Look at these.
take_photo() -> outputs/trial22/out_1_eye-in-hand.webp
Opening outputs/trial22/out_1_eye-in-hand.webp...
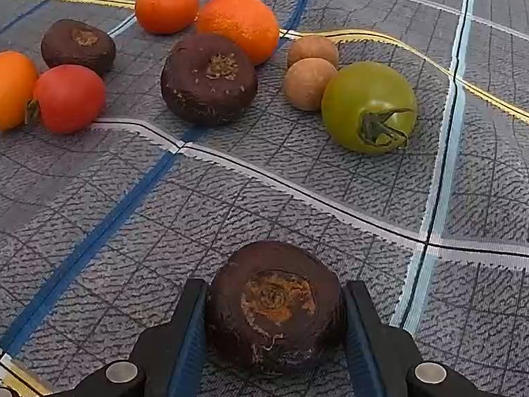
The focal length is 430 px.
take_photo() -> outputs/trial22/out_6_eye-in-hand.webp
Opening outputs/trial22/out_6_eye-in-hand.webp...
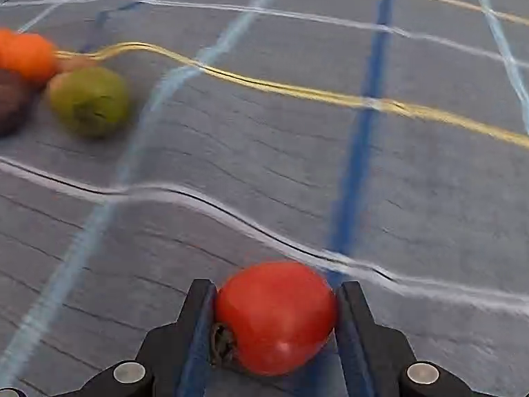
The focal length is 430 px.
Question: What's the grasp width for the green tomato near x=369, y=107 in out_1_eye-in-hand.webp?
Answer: 3.8 centimeters

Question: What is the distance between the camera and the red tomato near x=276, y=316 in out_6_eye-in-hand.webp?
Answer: 10.3 centimeters

